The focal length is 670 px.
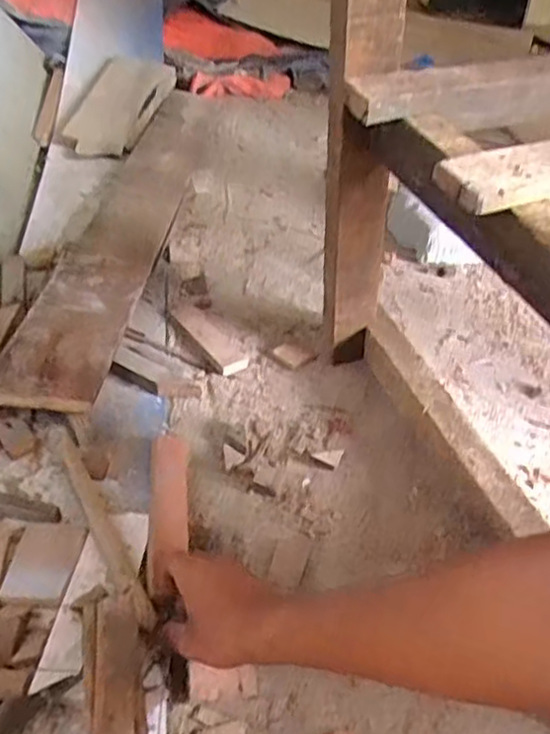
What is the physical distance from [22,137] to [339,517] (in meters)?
1.004

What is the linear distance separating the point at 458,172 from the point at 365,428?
1.172 ft

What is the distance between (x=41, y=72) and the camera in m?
1.502

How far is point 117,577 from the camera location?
1.965 feet

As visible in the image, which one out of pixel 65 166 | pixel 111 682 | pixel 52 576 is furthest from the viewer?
pixel 65 166

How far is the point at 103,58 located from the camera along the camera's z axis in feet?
5.336

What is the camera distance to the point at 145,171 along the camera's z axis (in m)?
1.221

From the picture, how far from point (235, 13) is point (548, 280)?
6.236 feet

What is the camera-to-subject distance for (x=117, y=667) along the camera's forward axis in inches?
19.33

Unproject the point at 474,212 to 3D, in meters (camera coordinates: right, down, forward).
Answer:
(0.143, -0.110, 0.468)

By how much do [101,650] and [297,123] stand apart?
1.240 metres

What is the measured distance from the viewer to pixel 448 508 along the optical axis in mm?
681

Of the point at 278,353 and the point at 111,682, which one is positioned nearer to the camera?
the point at 111,682

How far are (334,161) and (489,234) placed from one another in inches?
9.62

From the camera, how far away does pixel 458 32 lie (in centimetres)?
190.2

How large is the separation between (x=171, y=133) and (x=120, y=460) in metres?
0.828

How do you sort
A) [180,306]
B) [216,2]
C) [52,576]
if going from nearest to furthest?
[52,576], [180,306], [216,2]

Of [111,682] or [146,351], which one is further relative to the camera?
[146,351]

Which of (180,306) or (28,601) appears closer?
(28,601)

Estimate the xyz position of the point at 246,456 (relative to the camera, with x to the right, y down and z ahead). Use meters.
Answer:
(-0.031, 0.099, 0.741)

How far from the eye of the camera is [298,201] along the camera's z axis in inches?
46.30

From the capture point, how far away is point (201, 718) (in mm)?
540

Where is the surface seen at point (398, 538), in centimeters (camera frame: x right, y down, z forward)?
(12.3, 17.0, 65.7)
